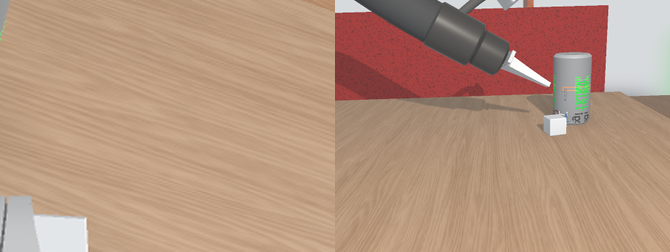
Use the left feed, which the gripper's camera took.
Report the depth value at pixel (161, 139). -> Approximately 258 millimetres.
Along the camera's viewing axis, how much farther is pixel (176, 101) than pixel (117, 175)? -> Pixel (176, 101) is 36 millimetres farther back.
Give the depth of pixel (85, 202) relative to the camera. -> Roughly 224 millimetres from the viewpoint.
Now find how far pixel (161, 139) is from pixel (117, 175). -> Looks like 33 millimetres.
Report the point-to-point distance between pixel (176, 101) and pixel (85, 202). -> Estimated: 80 millimetres.
